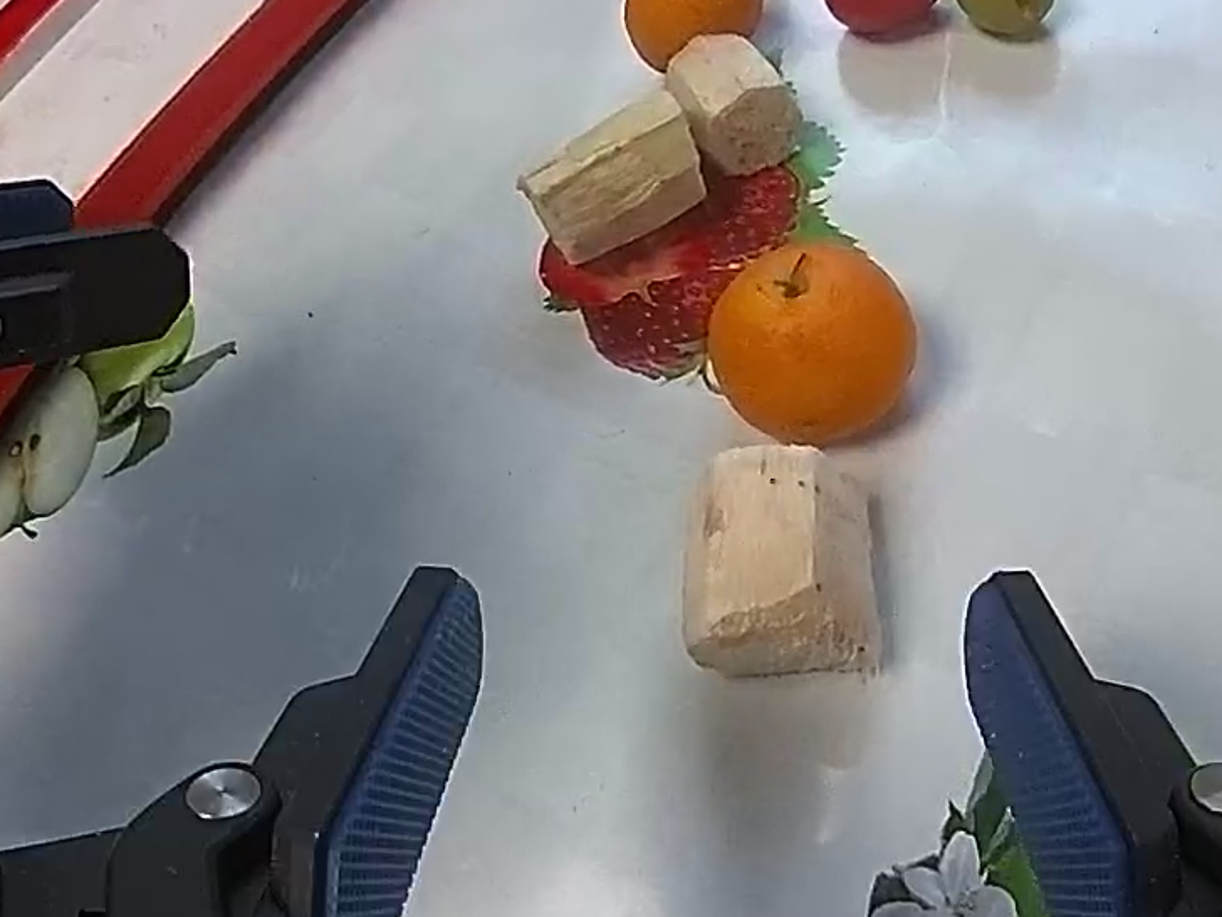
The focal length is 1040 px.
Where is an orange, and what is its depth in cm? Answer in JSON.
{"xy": [816, 323], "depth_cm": 16.8}
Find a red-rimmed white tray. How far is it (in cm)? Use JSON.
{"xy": [98, 88], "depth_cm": 34.3}
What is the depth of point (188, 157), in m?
0.274
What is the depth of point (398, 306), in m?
0.232
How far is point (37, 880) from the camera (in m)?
0.063
